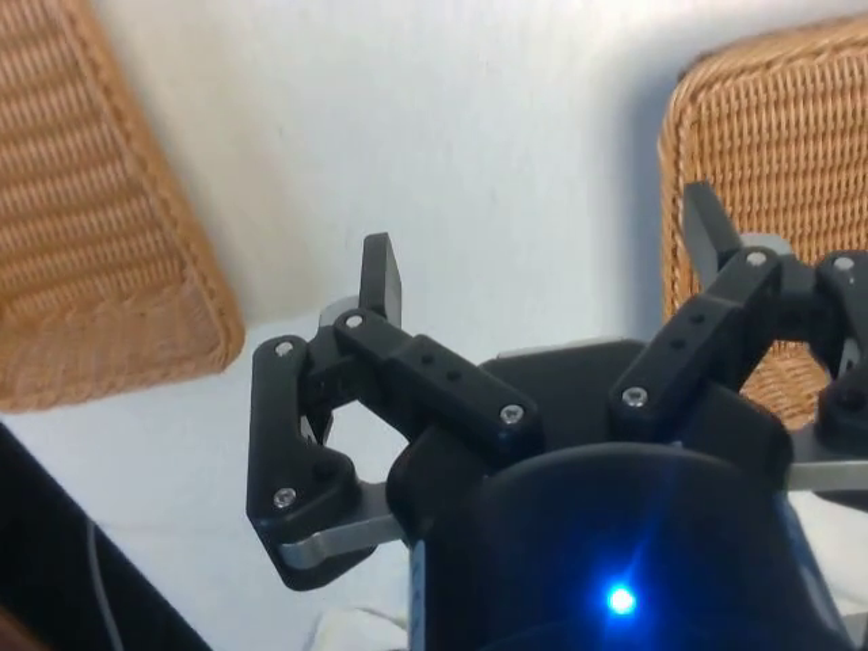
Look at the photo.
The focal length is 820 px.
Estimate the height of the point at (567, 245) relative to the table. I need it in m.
Its height is 0.000 m.

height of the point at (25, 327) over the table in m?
It's 0.017 m up.

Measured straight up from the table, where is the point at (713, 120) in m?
Its height is 0.015 m.

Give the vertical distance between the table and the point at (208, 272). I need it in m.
It's 0.067 m up.

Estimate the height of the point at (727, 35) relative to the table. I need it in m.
It's 0.000 m up.

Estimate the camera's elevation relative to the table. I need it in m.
It's 0.445 m up.

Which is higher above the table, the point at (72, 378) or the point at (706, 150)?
The point at (72, 378) is higher.

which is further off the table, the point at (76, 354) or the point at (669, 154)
It's the point at (669, 154).

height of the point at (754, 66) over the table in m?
Its height is 0.066 m.

